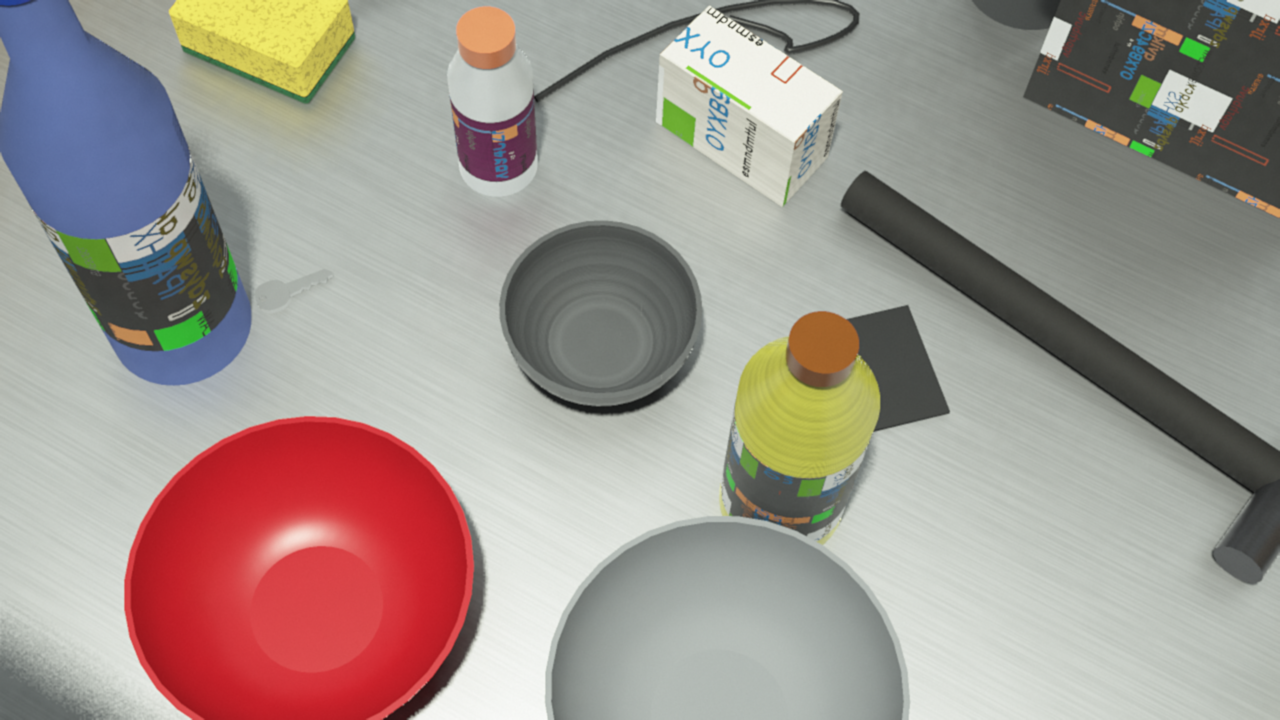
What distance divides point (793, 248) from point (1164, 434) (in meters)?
0.225

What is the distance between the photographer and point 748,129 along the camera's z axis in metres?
0.883

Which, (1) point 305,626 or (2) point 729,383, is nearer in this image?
(1) point 305,626

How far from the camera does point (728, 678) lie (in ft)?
2.591

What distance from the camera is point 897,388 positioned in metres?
0.866

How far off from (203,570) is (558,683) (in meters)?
0.191

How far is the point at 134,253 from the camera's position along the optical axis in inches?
29.20

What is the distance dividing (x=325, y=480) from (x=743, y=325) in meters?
0.241

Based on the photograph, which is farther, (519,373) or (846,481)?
(519,373)

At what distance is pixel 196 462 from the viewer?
0.779 m

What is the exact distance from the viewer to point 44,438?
84.3cm

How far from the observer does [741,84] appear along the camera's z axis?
87.8 cm

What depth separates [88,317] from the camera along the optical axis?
87.7cm

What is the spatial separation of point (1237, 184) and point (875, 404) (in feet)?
1.088

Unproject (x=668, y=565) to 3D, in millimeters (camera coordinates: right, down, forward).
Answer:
(14, 100, 786)

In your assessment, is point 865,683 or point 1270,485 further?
point 1270,485

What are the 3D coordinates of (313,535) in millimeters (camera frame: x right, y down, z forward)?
(-166, 89, 817)
